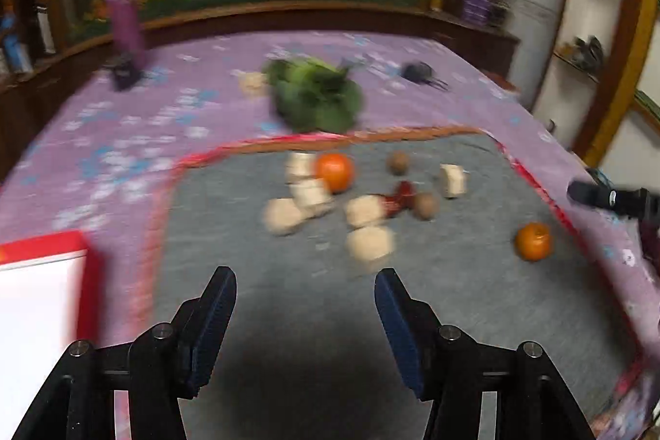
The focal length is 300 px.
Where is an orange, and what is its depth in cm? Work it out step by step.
Position in the image: (333, 167)
Edges: (314, 173), (354, 173)
Size in pixels = 354 - 314 = 40 px
Actual size: about 3.3 cm
Distance = focal length * actual size / size in pixels = 300 * 3.3 / 40 = 24.8 cm
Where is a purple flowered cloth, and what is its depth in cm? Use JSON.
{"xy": [93, 172], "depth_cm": 29.0}
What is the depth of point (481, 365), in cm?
6.2
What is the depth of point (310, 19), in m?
1.17
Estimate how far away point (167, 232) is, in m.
0.23
